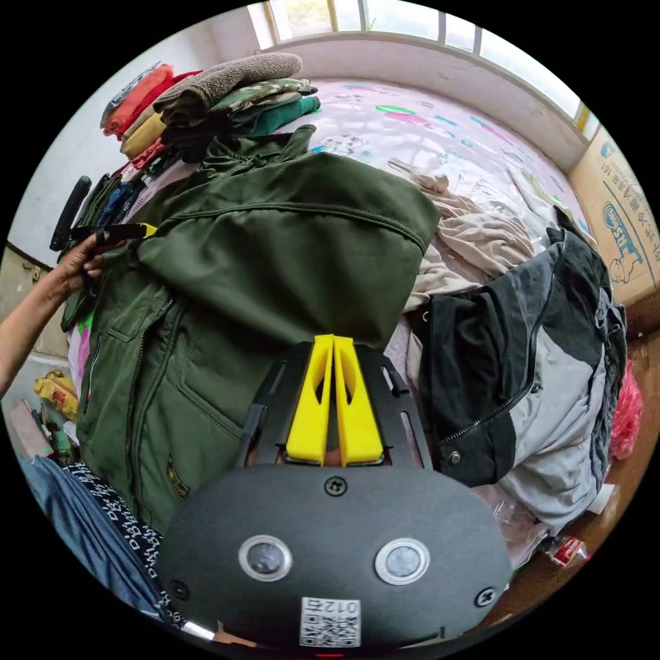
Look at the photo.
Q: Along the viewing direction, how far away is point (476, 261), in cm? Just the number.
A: 23.8
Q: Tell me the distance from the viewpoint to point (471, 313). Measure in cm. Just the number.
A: 20.3
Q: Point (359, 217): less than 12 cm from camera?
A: No.
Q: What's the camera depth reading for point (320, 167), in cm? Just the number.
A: 20.9
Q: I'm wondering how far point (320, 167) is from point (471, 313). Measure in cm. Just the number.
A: 28.2
